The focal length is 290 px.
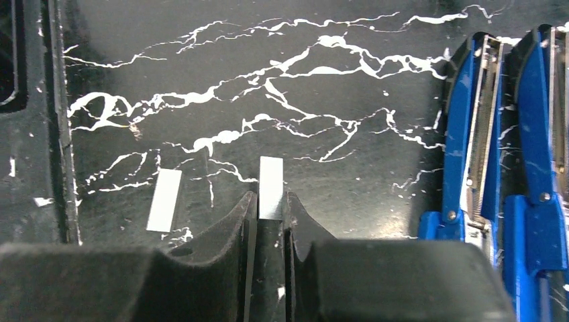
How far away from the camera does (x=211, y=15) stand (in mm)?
215

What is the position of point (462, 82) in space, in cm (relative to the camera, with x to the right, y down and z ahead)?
(12.1, -5.5, 19.6)

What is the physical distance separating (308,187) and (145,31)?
6.22 inches

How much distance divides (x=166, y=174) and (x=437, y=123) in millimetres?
185

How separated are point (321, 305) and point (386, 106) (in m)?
0.196

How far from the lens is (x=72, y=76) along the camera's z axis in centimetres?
18.5

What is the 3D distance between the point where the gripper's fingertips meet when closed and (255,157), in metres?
0.040

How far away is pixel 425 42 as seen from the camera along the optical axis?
0.232 m

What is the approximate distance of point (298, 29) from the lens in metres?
0.220

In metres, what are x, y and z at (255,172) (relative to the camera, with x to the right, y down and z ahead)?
(-0.018, 0.005, 0.179)

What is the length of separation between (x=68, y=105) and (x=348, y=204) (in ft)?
0.602

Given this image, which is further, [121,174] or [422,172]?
[422,172]

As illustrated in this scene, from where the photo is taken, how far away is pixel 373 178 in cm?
18.7

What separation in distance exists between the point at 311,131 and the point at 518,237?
5.66 inches

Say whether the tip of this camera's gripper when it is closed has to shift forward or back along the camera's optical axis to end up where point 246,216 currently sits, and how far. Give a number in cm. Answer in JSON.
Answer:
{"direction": "back", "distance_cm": 4.1}

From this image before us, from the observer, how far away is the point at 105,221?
0.159 meters

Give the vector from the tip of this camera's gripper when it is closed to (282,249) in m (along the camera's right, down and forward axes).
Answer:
(0.007, 0.031, 0.016)

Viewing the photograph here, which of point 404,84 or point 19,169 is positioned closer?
point 19,169

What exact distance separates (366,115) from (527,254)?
12.8 centimetres

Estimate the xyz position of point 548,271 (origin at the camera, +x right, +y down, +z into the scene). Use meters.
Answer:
(0.150, 0.061, 0.164)

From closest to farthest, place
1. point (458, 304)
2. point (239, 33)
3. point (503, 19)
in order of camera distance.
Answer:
point (458, 304), point (239, 33), point (503, 19)

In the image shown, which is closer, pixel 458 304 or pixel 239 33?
pixel 458 304

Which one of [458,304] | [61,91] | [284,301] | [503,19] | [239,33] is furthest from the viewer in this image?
[503,19]

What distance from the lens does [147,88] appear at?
18.9cm

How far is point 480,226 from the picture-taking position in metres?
0.157

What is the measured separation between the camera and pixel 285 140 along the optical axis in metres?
0.188

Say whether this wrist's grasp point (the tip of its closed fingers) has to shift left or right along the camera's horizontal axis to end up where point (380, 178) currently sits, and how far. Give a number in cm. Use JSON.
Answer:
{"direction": "right", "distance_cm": 7.0}
